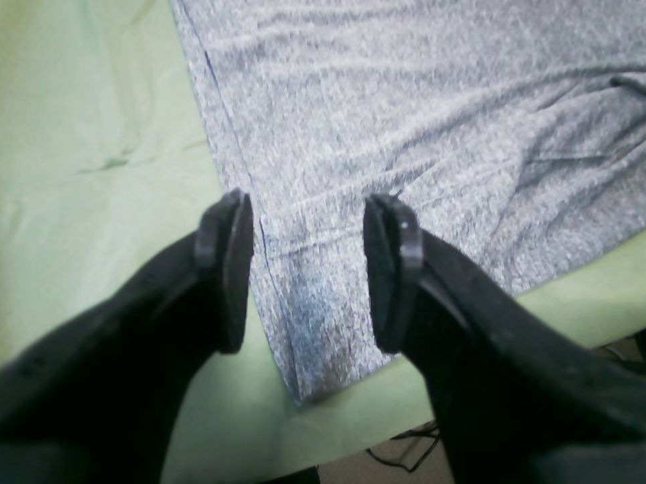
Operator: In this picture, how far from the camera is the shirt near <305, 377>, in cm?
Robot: From the lens, the shirt near <305, 377> is about 23.4 cm away.
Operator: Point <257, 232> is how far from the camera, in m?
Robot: The range from the camera to point <257, 232> is 0.256 m.
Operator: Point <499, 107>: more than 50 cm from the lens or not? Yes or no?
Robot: no
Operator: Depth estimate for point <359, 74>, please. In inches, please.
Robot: Point <359, 74> appears at a camera distance of 11.3 in.
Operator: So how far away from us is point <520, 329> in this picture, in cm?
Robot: Measured from the camera, point <520, 329> is 6.4 cm away.
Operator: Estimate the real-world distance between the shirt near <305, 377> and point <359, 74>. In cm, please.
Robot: Measured in 3D, the distance from the shirt near <305, 377> to point <359, 74> is 22.7 cm.
